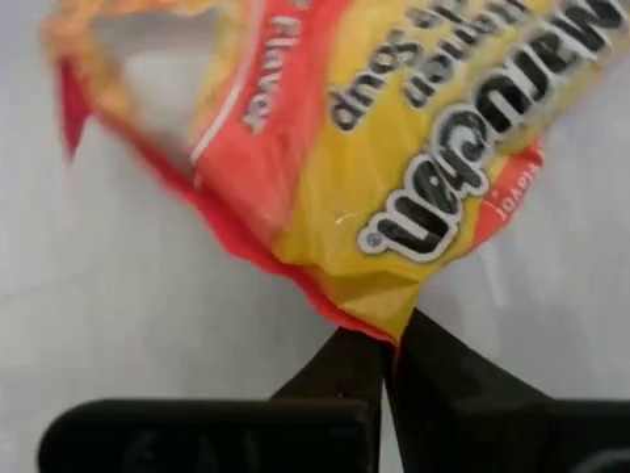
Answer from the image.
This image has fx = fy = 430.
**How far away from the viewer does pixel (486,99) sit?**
about 82 mm

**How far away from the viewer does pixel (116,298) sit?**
about 131 mm

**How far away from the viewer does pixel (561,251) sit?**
about 114 mm

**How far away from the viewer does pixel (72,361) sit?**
about 131 mm

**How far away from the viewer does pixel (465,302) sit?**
about 117 mm

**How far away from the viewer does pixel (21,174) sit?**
about 139 mm

